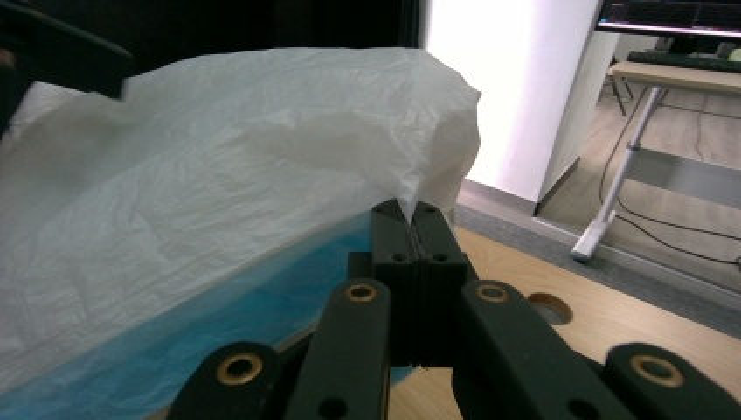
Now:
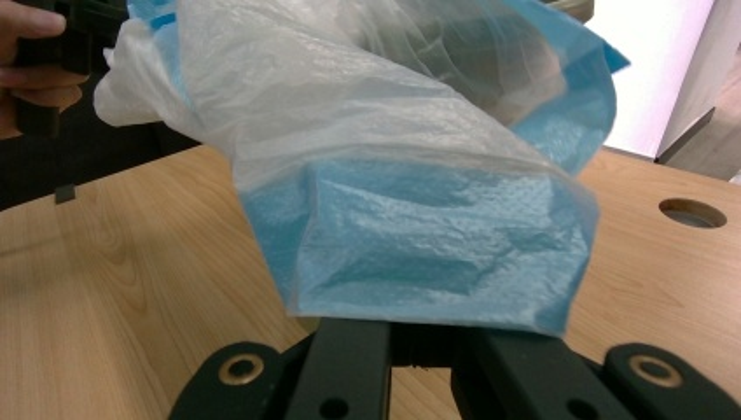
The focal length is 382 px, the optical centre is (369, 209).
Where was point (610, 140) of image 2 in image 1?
[498, 184]
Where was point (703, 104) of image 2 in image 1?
[571, 154]
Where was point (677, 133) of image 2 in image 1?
[552, 180]
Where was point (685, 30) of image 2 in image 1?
[555, 98]
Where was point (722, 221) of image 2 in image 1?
[570, 316]
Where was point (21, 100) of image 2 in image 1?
out of view
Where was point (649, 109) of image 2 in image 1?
[531, 160]
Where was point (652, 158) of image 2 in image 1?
[534, 202]
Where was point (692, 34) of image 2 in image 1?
[560, 102]
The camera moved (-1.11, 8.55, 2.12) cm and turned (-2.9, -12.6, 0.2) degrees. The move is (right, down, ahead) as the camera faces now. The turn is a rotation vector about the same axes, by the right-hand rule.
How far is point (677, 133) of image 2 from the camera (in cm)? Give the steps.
Same point in image 1: (552, 180)
Lens distortion: small
Without the rotation = (552, 180) rotated by (2.9, 12.6, -0.2) degrees = (671, 154)
Parallax in y = 154 - 133 = 21 px
Pixels from centre = 154 - 209 = -55 px
Depth = (focal length * move down - pixels from centre * move ahead) / parallax = (382 * 8.55 - (-55) * 2.12) / 21 = (3266.1 - (-116.6)) / 21 = 3382.7 / 21 = 161.1 cm
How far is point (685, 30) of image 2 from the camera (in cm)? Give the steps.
Same point in image 1: (555, 98)
Lens distortion: small
Without the rotation = (555, 98) rotated by (2.9, 12.6, -0.2) degrees = (678, 57)
Parallax in y = 57 - 30 = 27 px
Pixels from centre = 57 - 209 = -152 px
Depth = (focal length * move down - pixels from centre * move ahead) / parallax = (382 * 8.55 - (-152) * 2.12) / 27 = (3266.1 - (-322.24)) / 27 = 3588.34 / 27 = 132.9 cm
